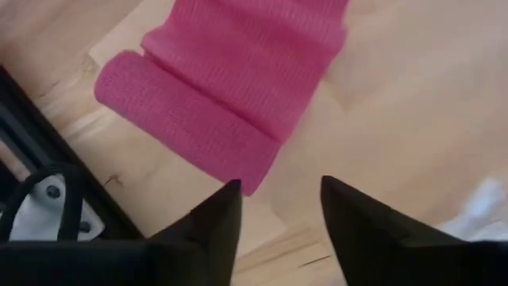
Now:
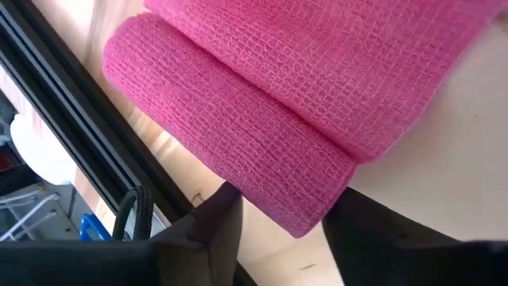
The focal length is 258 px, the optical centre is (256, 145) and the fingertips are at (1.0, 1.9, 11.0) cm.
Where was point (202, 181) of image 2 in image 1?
[123, 166]
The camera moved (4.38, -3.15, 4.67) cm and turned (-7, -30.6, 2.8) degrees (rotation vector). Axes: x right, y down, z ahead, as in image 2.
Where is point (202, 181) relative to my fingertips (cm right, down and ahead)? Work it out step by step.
In image 1: (123, 166)
Lens distortion: small
Corrected for the turn = (123, 166) rotated by (7, 30.6, -2.8) degrees = (272, 136)
Disparity in x = 272 - 202 = 70 px
Pixels from centre = 272 - 256 = 16 px
Depth = (focal length × move right - pixels from centre × move ahead) / disparity = (258 × 4.38 - 16 × 4.67) / 70 = (1130.04 - 74.72) / 70 = 1055.32 / 70 = 15.1 cm
Right of the camera = (x - centre x) × depth / focal length = (202 - 256) × 15.1 / 258 = -3.2 cm
Down from the camera = (y - centre y) × depth / focal length = (181 - 145) × 15.1 / 258 = 2.1 cm
From the fingertips = (right, down, depth) - fingertips = (-3.2, 2.1, 15.1) - (1.0, 1.9, 11.0) = (-4.2, 0.2, 4.1) cm
Between the fingers? no
